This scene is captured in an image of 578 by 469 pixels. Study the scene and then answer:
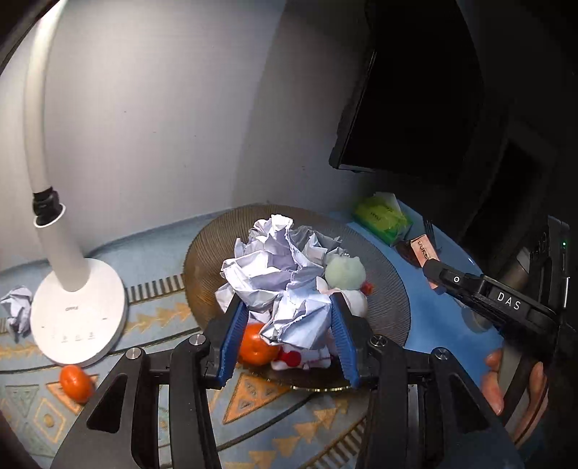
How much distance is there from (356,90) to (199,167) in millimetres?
244

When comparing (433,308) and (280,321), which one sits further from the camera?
(433,308)

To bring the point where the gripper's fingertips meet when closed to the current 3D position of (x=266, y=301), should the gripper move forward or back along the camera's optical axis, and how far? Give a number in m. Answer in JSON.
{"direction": "back", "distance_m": 0.024}

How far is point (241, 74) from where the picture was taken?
0.233m

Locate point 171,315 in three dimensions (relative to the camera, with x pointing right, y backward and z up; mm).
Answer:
(-137, -230, -89)

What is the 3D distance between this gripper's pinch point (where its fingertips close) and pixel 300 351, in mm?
91

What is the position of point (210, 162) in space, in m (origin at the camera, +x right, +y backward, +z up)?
(-0.111, -0.297, 0.115)

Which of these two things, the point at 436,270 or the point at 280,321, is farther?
the point at 436,270

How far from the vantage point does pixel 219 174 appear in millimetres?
317

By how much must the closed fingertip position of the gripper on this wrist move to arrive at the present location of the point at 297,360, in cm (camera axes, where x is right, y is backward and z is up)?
(1.1, -5.5, -7.7)

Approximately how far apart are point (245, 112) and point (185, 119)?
8.7 cm

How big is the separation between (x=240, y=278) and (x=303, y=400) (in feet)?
0.574

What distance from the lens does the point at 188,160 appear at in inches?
10.75

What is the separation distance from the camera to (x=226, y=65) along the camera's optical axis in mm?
212

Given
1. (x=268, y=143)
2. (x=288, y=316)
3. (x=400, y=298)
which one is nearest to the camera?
(x=288, y=316)

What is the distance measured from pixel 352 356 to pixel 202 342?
0.184 ft

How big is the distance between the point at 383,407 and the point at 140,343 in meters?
0.245

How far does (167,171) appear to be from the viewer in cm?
26.4

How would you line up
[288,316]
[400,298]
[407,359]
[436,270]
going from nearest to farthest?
1. [407,359]
2. [288,316]
3. [436,270]
4. [400,298]

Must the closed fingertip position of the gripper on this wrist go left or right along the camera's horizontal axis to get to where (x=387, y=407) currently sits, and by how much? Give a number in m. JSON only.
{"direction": "right", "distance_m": 0.028}

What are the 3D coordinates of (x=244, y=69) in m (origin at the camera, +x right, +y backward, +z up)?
(-0.056, -0.229, 0.230)

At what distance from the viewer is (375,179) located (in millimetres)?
576

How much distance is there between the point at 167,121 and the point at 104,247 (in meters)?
0.208

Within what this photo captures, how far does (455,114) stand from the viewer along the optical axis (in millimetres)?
331

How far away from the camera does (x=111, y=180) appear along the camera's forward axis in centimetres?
21.6

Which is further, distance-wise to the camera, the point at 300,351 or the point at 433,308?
the point at 433,308

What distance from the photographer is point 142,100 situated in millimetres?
183
